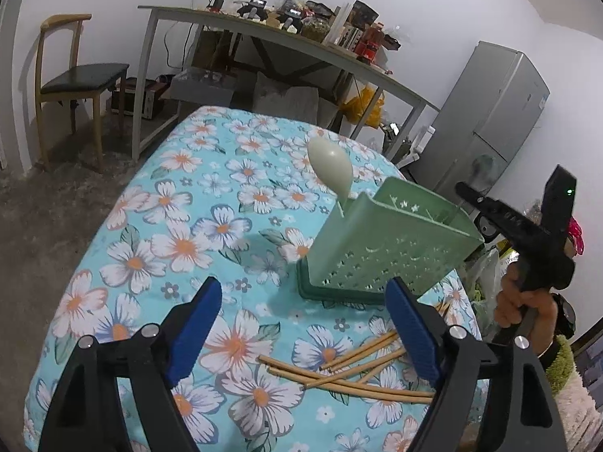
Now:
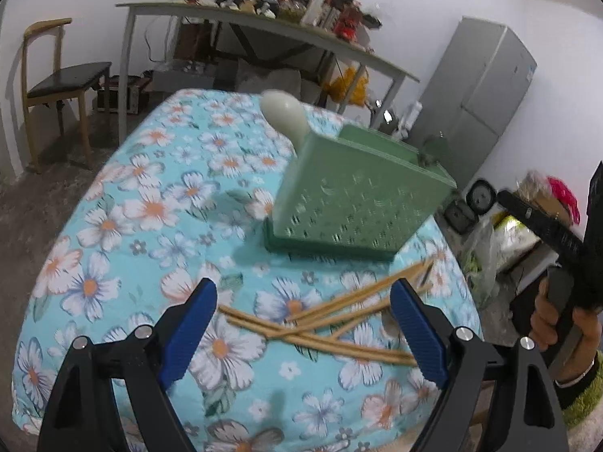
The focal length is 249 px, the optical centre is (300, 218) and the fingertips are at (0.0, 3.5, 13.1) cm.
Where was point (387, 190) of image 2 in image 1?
[423, 248]
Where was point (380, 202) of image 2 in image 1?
[415, 258]
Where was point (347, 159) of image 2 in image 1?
[394, 224]
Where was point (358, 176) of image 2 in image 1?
[401, 238]
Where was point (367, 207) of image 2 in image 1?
[403, 262]
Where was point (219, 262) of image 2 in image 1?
[256, 309]
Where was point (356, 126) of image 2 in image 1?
[396, 175]
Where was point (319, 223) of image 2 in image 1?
[355, 275]
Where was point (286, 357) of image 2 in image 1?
[322, 402]
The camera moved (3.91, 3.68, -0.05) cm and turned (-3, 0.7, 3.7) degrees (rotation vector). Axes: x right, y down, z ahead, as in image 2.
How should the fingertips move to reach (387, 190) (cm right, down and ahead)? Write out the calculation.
Match in image 1: (423, 248)
Lens distortion: too large to triangulate
Depth by eye ≈ 23.0 cm
Right of the camera ≈ 8.4 cm
Down from the camera ≈ -2.7 cm
Offset = (right, down, depth) − fingertips = (8.4, -2.7, 23.0) − (0.0, 3.5, 13.1) = (8.4, -6.2, 9.9) cm
Would the fingertips close on that exact spot? no
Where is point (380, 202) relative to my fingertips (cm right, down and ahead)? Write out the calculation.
Match in image 1: (415, 258)
Lens distortion: too large to triangulate
Depth by eye ≈ 24.1 cm
Right of the camera ≈ 8.0 cm
Down from the camera ≈ -1.7 cm
Offset = (right, down, depth) − fingertips = (8.0, -1.7, 24.1) − (0.0, 3.5, 13.1) = (8.0, -5.2, 11.0) cm
Would the fingertips close on that exact spot? no
